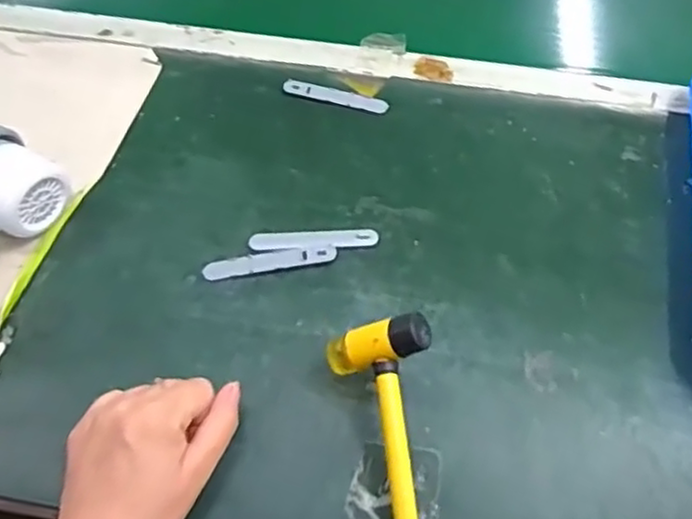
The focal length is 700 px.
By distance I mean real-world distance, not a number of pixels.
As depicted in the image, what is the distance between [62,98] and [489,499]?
1.671 feet

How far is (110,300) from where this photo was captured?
49.8cm

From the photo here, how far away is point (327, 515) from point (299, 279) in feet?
0.529

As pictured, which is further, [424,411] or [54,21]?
[54,21]

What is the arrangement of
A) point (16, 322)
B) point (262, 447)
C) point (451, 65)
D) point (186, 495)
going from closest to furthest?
point (186, 495)
point (262, 447)
point (16, 322)
point (451, 65)

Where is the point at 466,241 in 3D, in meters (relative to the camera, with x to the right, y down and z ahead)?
(0.093, -0.016, 0.530)

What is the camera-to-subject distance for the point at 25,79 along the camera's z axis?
65.7 centimetres

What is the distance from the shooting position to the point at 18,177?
1.674 ft

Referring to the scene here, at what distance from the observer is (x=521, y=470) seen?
17.19 inches

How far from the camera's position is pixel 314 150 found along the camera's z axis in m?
0.595

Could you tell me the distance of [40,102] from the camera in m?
0.656

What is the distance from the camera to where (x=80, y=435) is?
1.358 feet

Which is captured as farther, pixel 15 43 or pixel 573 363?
pixel 15 43

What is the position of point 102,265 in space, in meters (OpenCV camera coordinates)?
(-0.177, 0.001, 0.521)

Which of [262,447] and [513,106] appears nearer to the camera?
[262,447]

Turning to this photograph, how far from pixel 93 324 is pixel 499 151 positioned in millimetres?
343

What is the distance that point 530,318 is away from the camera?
0.496 metres

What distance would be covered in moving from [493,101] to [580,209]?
13.6cm

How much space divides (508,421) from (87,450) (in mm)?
249

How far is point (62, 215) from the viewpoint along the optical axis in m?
0.540

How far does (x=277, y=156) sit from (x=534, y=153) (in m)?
0.221

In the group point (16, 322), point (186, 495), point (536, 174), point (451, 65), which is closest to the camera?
point (186, 495)

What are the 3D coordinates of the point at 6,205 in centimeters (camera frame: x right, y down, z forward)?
(-23.9, -4.1, 50.4)
